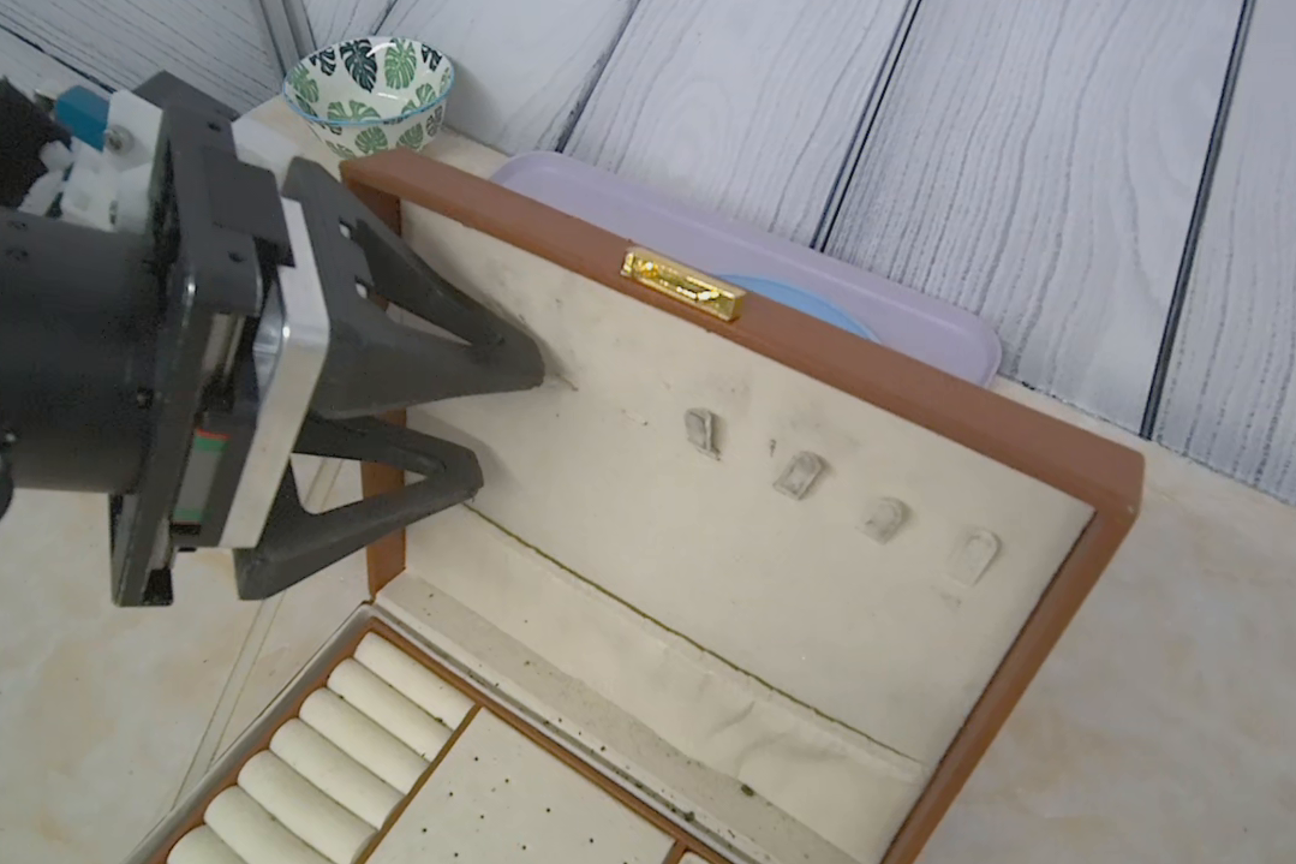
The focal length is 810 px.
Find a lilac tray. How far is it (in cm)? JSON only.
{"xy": [932, 331], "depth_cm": 50.5}
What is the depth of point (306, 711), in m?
0.301
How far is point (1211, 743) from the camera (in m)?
0.365
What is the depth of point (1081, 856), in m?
0.336
